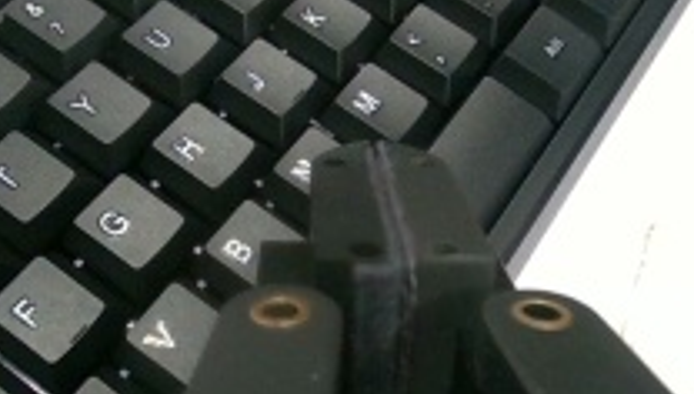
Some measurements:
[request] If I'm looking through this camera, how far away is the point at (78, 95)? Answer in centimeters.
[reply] Somewhere near 12.6 centimeters.
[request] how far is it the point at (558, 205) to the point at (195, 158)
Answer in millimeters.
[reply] roughly 78 millimeters
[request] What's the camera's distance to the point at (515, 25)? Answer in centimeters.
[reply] I'd say 15.7 centimeters.
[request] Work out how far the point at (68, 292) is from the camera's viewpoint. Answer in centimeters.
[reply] I'd say 10.9 centimeters.
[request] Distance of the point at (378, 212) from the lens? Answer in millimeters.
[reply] Depth: 94 millimeters.
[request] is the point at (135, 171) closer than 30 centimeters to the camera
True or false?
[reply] true
